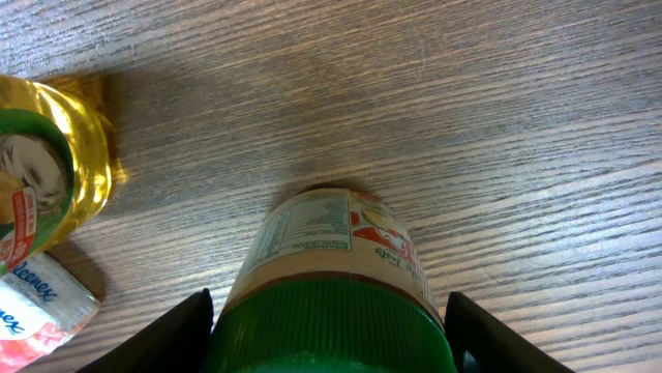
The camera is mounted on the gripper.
depth check: the spot at (47, 28) vs the spot at (392, 299), which is farther
The spot at (47, 28)

What's the length of the vector from the spot at (368, 114) to the spot at (479, 220)?
~6.5 centimetres

What's the camera depth reading for the spot at (516, 101)?
~12.3 centimetres

From the viewpoint of this shot, is the spot at (459, 79) under 6 centimetres away? (Y/N)
N

Is the spot at (368, 114) less than 5.9 centimetres out from the lens? (Y/N)
N

How far off is the spot at (47, 28) from the spot at (467, 189)?
~17.0 centimetres

Let me know whether the spot at (467, 189) is farther from the camera than 7.6 centimetres. (Y/N)
Y

